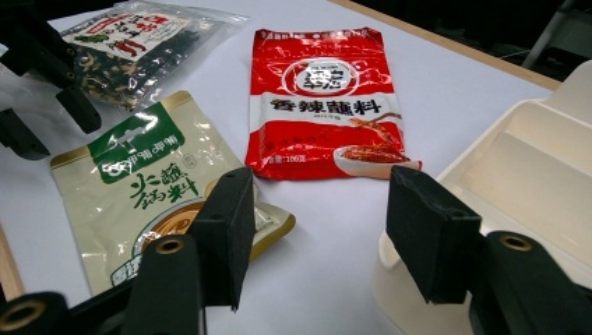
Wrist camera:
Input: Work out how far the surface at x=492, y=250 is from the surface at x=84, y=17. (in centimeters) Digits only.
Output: 56.6
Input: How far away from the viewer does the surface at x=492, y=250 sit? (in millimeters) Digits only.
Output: 63
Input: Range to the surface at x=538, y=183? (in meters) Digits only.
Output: 0.202
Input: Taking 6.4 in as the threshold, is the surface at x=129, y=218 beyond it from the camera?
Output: Yes
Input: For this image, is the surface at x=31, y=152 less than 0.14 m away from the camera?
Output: No
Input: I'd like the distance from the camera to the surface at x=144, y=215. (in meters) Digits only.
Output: 0.224
